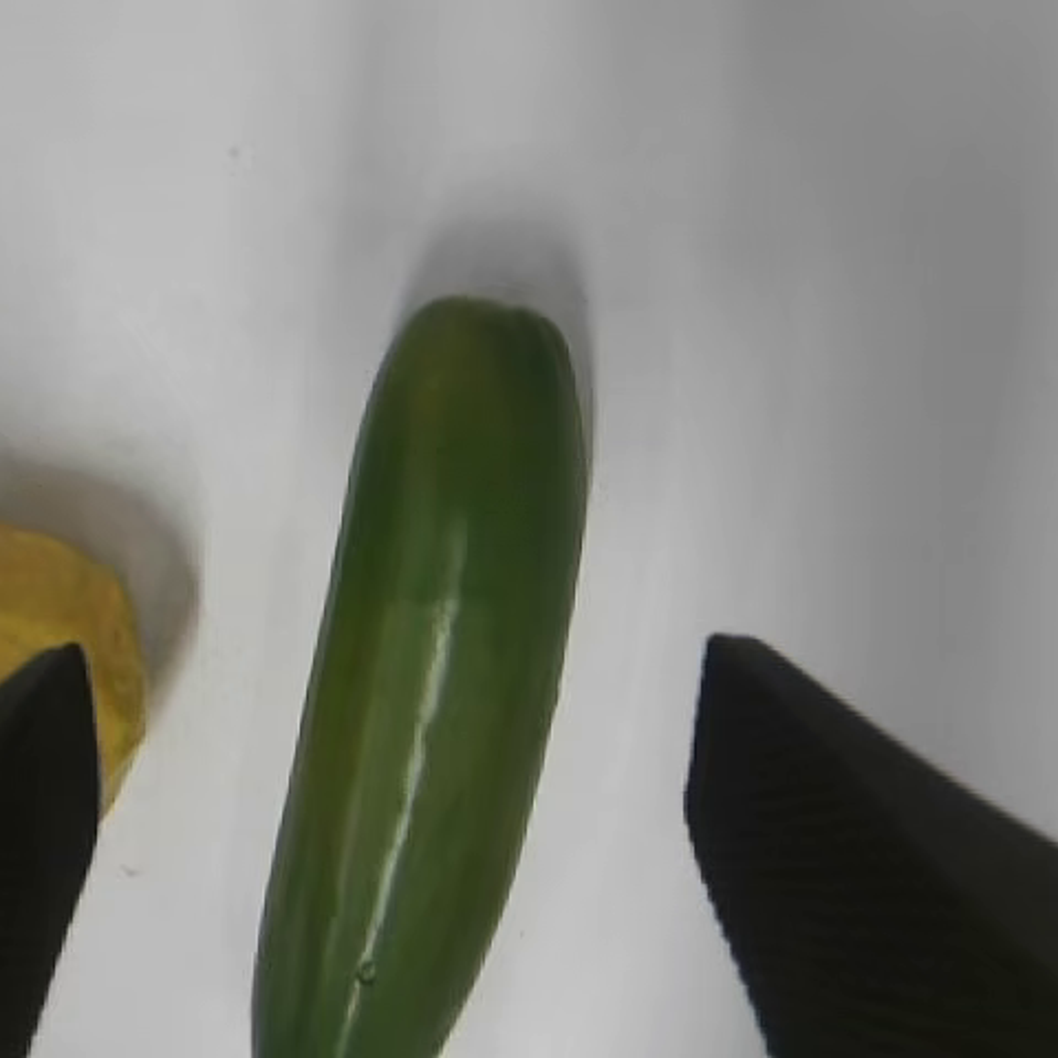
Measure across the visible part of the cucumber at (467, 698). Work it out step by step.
Real span ~ 4.5 cm
Endpoints: (314, 668), (552, 715)
Apparent span = sqrt((552 - 314)**2 + (715 - 668)**2) = 243 px
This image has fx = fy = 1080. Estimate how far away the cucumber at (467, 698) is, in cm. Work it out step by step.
Distance = focal length * real span / apparent span = 1080 * 4.5 / 243 = 20.0 cm
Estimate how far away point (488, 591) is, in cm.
18.9
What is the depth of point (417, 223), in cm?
22.4
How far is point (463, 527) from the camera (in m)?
0.187
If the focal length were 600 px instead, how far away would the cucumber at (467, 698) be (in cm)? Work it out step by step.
Distance = focal length * real span / apparent span = 600 * 4.5 / 243 = 11.1 cm
